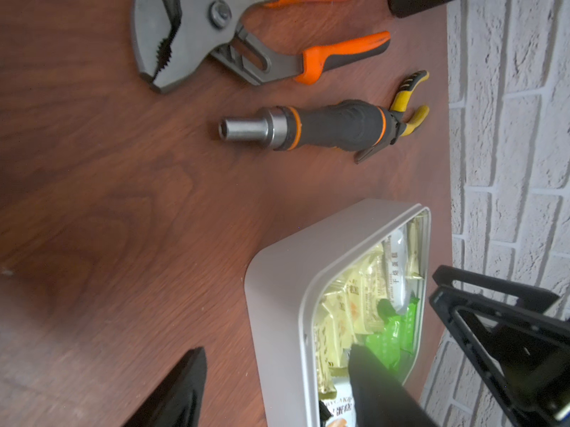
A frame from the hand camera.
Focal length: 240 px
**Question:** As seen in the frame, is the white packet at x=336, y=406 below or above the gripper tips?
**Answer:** below

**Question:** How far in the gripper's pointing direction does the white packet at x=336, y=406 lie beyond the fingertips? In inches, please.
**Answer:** 1.6

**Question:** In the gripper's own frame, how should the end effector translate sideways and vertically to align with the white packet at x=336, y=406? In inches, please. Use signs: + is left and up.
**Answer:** [-1.7, -4.5]

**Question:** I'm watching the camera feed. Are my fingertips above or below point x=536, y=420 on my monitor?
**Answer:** above

